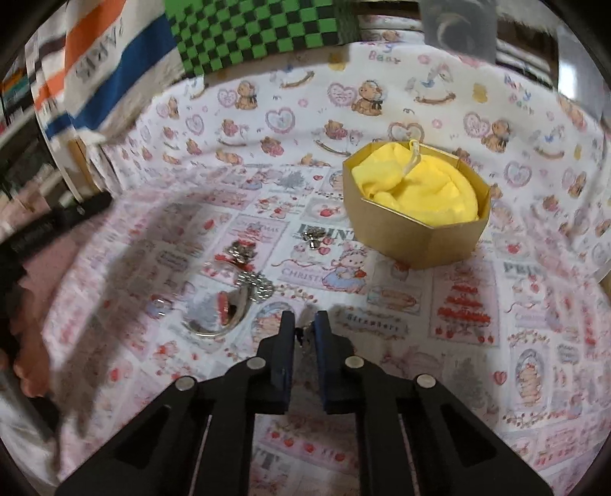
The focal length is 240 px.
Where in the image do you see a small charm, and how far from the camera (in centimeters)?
[312,237], 18.6 centimeters

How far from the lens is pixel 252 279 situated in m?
0.168

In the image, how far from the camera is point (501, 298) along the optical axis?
0.120m

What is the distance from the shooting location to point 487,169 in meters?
0.171

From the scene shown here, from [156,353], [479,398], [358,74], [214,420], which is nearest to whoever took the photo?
[214,420]

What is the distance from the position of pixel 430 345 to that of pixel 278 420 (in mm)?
94

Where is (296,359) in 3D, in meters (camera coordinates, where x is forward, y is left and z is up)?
(0.123, 0.004, -0.057)

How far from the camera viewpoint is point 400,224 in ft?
0.440

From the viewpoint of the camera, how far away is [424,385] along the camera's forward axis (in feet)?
0.204

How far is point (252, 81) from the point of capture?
7.50 inches

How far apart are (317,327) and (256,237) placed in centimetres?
11.3

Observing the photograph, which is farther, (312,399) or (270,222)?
(270,222)

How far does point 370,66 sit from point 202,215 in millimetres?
219

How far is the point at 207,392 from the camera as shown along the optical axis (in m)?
0.064

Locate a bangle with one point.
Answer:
(217,316)

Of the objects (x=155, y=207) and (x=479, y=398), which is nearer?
(x=479, y=398)

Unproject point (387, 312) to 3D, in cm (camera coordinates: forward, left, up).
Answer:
(13.3, -5.1, -3.3)

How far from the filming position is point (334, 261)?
0.166 m

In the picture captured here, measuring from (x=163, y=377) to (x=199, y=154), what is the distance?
0.301m
